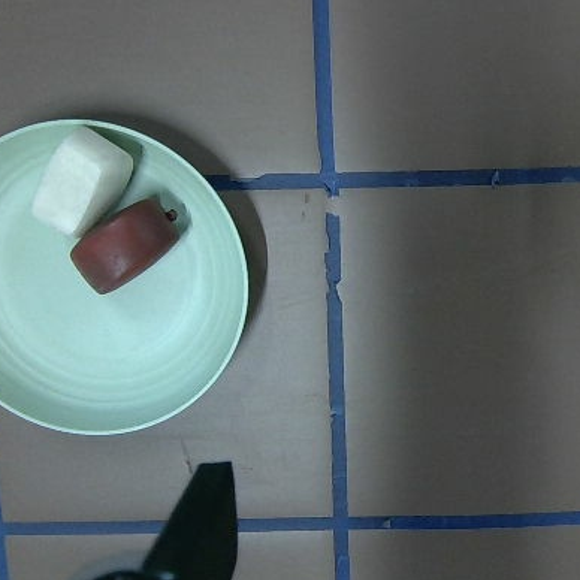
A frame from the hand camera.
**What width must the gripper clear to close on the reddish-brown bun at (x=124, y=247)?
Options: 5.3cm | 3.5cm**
3.5cm

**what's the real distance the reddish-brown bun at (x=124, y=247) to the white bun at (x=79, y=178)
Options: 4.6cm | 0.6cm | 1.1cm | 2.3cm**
4.6cm

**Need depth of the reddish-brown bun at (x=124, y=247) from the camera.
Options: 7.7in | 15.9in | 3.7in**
15.9in

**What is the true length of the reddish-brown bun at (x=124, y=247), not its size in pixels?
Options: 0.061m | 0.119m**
0.061m

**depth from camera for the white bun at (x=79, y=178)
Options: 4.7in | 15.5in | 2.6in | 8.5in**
15.5in

